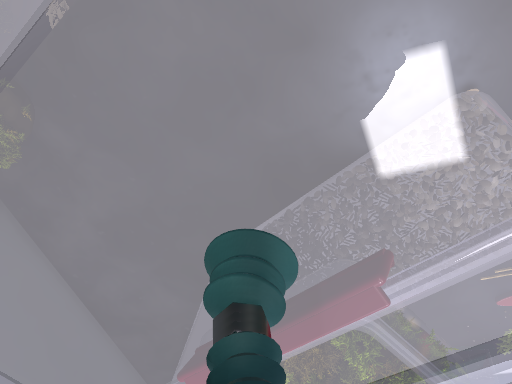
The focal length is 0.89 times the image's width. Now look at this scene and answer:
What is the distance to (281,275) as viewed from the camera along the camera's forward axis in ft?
0.363

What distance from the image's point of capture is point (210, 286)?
10.6cm

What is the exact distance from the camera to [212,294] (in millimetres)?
107

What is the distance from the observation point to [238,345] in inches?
3.61

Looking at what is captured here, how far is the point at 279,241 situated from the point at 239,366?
0.035 metres

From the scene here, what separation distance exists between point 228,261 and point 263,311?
1.5 centimetres

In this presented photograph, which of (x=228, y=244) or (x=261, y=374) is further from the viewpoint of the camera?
(x=228, y=244)

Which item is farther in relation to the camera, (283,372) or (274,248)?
(274,248)

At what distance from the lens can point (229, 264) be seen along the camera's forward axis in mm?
109

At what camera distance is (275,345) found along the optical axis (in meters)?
0.094

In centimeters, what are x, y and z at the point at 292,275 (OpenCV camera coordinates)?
(0.9, 2.2, 11.8)

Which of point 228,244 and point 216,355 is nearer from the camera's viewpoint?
point 216,355

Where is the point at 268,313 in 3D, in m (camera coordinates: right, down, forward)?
(0.003, 0.028, 0.107)

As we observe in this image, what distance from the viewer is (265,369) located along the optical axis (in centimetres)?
8.8

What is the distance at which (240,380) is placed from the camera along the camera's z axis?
8.4cm

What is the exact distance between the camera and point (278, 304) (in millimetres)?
106

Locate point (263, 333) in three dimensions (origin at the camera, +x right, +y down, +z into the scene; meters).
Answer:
(0.002, 0.030, 0.096)
